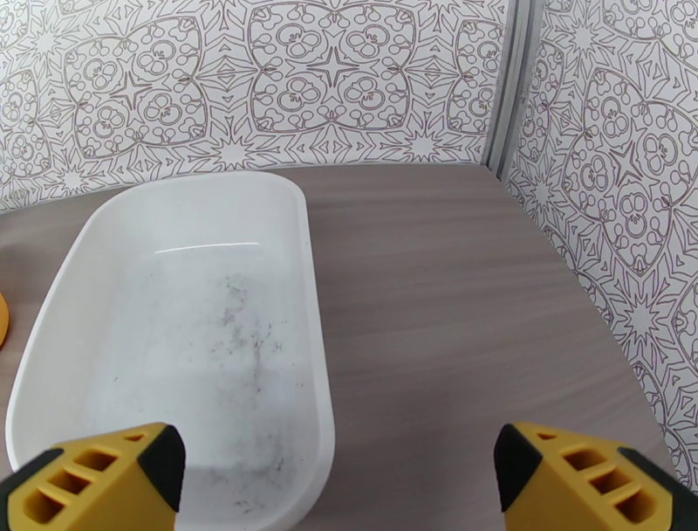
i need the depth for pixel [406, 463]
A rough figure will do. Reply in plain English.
Around 7 inches.
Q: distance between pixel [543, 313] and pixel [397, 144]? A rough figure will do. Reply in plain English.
The distance is about 12 inches.
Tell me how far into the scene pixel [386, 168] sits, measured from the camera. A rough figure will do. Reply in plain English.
16 inches from the camera.
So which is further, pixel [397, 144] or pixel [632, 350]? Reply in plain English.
Pixel [397, 144] sits farther back.
